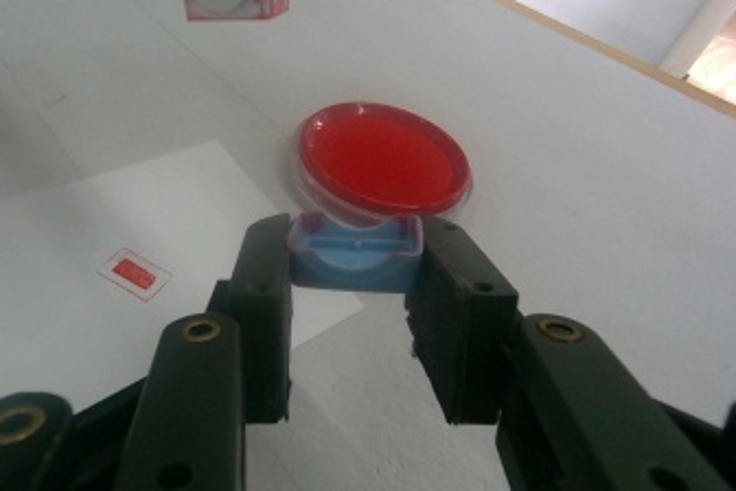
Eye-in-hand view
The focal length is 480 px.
Taking its longest dimension, the small blue cap measures about 22 millimeters.
Of the sheet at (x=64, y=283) and the small blue cap, nearest the camera position is the small blue cap.
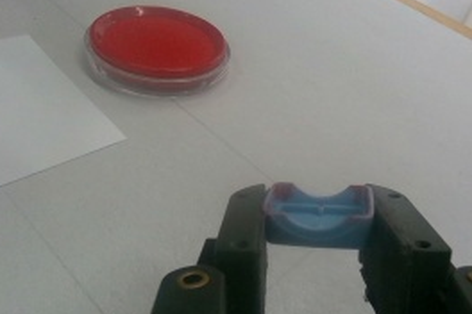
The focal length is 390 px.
Taking its longest dimension, the curved blue cap measures about 22 millimeters.
Of the table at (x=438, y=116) and the curved blue cap, nearest the camera position is the curved blue cap.
